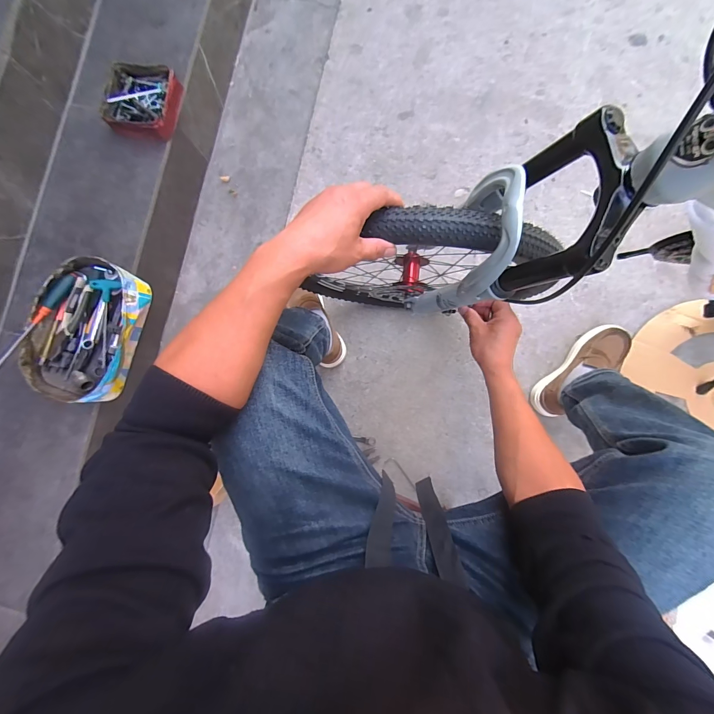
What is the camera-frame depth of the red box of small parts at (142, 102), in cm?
82.7
